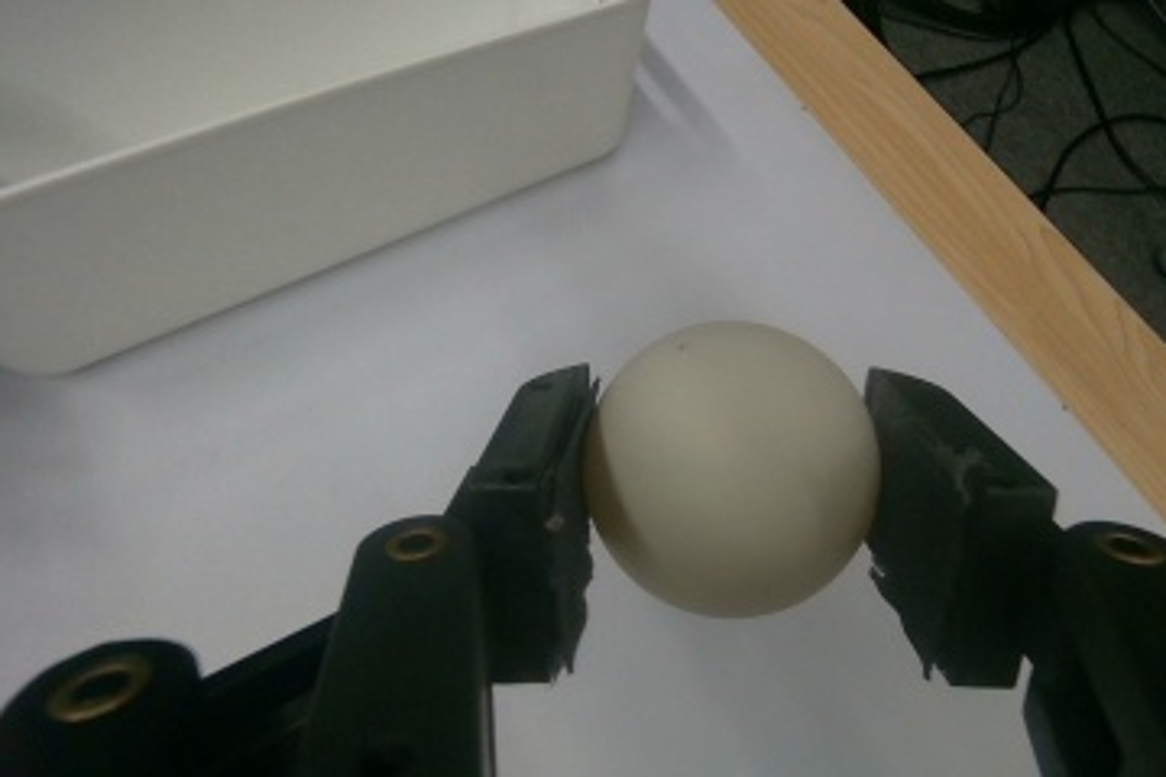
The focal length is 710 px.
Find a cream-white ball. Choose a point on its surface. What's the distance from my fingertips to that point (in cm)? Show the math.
Where the fingertips would meet: at (711, 442), depth ≈ 11.2 cm
Cream-white ball: at (727, 467), depth ≈ 8.2 cm
Ahead = object depth - fingertip depth = 8.2 - 11.2 = -3.0 cm
Right of the fingertips ≈ -0.1 cm
Down from the fingertips ≈ 0.1 cm
Total distance = √(ahead² + right² + down²) = √((-3.0)² + (-0.1)² + 0.1²) = 3.0 cm
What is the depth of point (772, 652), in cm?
26.2
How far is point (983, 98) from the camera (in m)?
1.304
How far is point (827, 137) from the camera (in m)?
0.367
